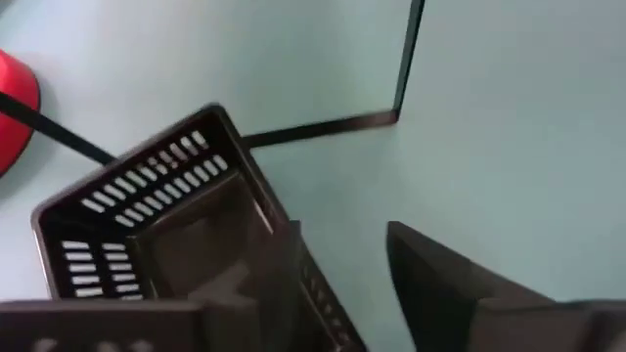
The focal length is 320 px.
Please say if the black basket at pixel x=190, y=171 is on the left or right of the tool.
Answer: Left.
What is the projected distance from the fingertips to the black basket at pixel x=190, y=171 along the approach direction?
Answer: 7.5 centimeters.
